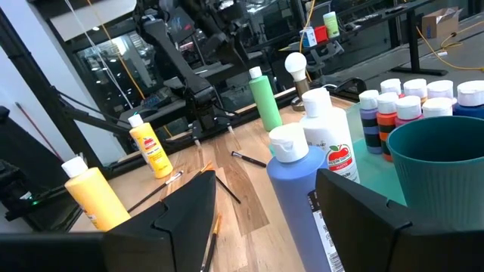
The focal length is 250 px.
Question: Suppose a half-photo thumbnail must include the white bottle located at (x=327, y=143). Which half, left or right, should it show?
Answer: right

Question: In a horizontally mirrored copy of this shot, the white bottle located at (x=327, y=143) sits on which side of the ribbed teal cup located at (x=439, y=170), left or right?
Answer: right

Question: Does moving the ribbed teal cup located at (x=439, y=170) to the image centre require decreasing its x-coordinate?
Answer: yes

